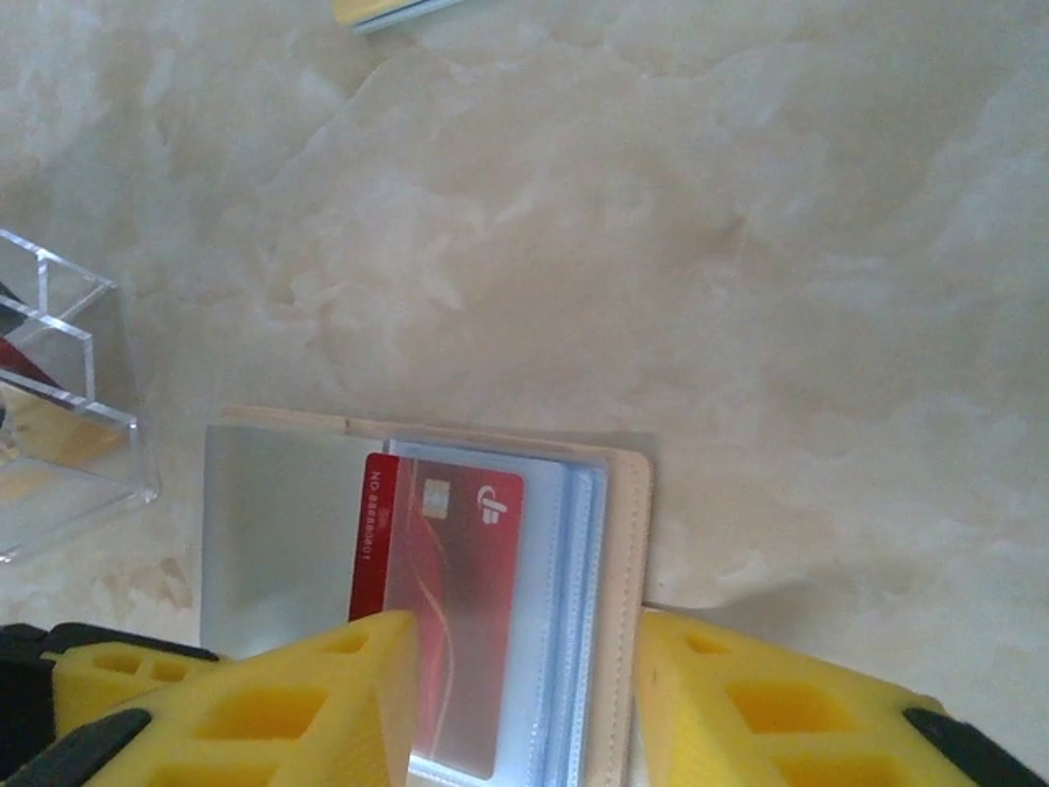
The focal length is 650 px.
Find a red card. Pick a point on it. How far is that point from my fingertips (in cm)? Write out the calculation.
Where the fingertips would meet: at (529, 644), depth ≈ 9.3 cm
Red card: at (438, 532), depth ≈ 18.9 cm
Forward = object depth - fingertip depth = 18.9 - 9.3 = 9.6 cm
Right of the fingertips ≈ -2.6 cm
Down from the fingertips ≈ 0.3 cm
Straight-line distance = √(forward² + right² + down²) = √(9.6² + (-2.6)² + 0.3²) = 10.0 cm
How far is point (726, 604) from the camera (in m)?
0.166
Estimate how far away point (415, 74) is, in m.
0.215
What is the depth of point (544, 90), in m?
0.195
